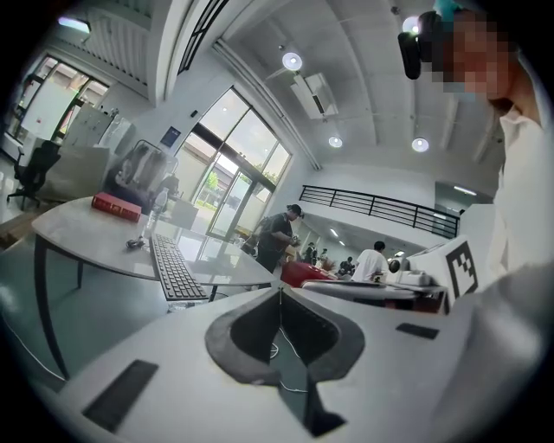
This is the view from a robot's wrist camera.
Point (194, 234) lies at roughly 0.921 m from the camera.
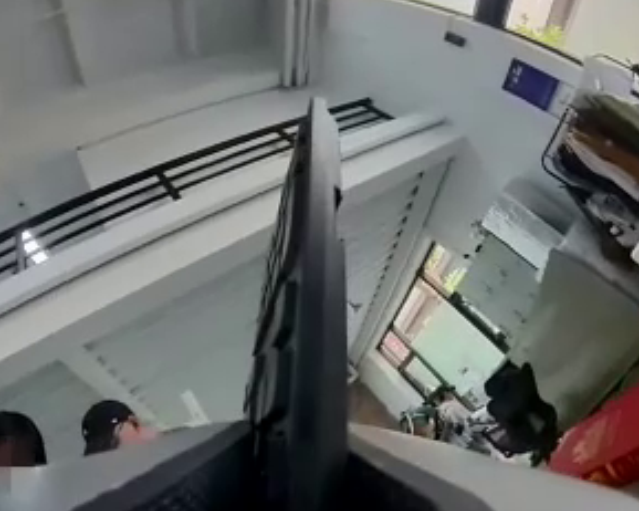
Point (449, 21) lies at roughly 2.886 m from the camera.
